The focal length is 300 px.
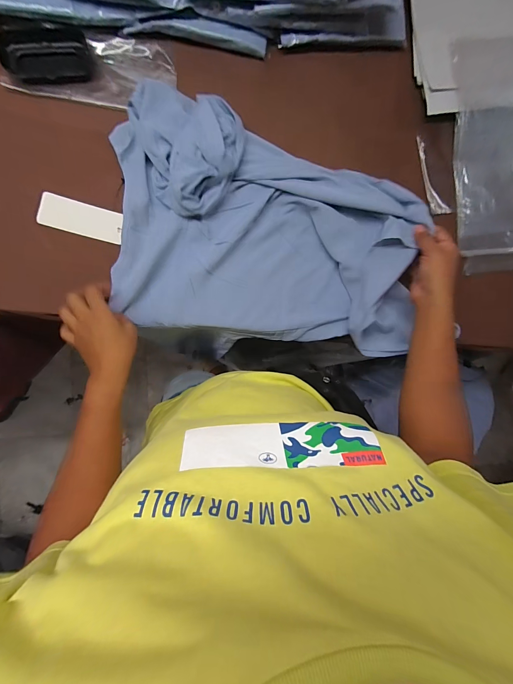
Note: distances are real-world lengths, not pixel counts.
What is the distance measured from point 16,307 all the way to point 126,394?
906mm

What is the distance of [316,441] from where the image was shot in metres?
0.235

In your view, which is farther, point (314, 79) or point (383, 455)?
point (314, 79)

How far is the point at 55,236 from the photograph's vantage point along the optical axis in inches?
18.04

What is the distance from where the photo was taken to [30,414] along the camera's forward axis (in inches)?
55.00

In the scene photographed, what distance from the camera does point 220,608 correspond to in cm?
12.9

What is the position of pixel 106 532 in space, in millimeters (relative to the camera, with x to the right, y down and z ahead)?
(-87, 111, 172)

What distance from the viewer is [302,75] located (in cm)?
48.4

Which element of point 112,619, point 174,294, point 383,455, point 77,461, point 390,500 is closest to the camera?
point 112,619

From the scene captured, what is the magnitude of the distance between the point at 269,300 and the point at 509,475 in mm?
1526

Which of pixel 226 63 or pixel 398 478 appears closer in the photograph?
pixel 398 478

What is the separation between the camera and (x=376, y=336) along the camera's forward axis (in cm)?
50.2

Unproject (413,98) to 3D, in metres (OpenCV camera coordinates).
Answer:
(0.260, -0.405, 0.491)

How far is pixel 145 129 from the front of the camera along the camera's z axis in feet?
1.393

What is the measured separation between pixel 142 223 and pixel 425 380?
0.465 m

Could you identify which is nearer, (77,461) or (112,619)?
(112,619)

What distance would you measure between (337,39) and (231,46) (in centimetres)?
16.6

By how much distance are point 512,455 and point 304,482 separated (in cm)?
163.7

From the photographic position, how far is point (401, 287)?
49.4cm

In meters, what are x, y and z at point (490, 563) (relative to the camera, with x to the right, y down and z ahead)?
(0.135, 0.127, 0.170)

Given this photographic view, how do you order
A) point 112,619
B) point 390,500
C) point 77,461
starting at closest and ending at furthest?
1. point 112,619
2. point 390,500
3. point 77,461

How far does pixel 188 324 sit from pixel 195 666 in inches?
16.09

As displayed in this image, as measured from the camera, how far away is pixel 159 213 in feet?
1.499
